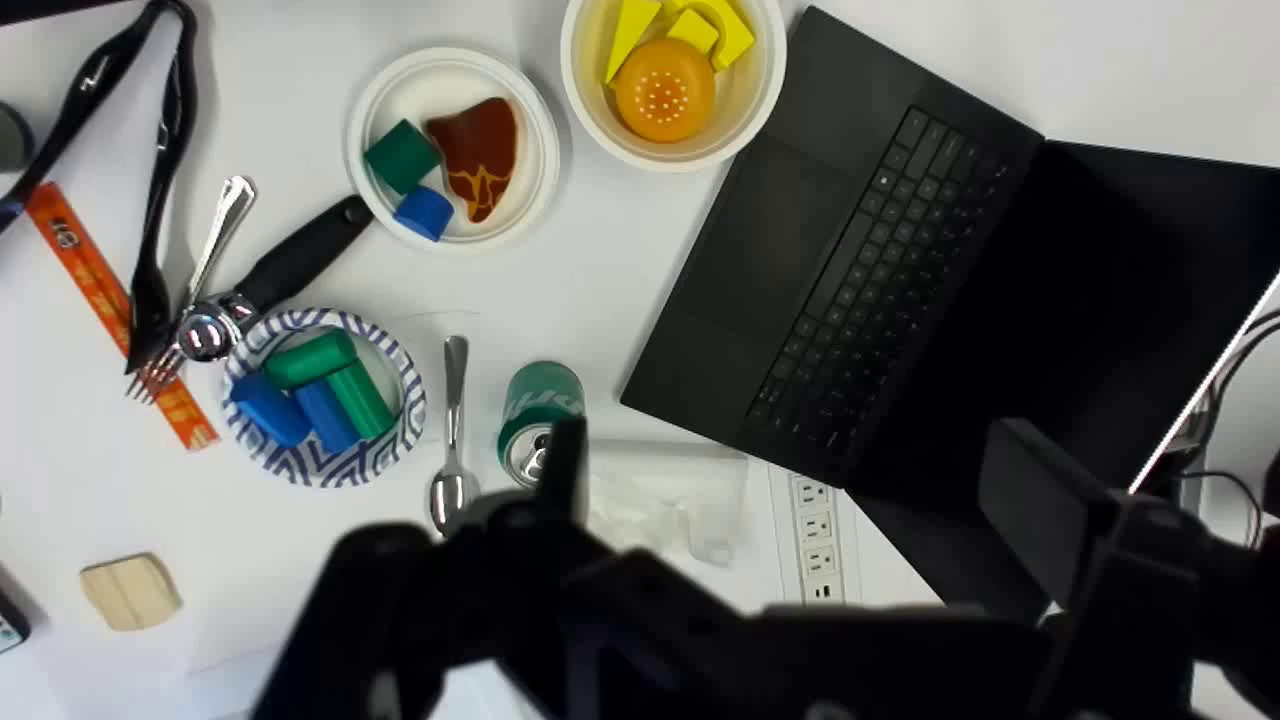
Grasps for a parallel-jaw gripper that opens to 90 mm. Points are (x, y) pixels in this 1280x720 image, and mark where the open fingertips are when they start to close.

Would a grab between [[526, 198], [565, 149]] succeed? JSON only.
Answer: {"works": false, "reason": "finger_hits_object"}

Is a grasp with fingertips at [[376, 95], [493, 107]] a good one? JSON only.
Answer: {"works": false, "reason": "too_narrow"}

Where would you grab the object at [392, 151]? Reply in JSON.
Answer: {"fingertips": [[339, 139], [452, 159]]}

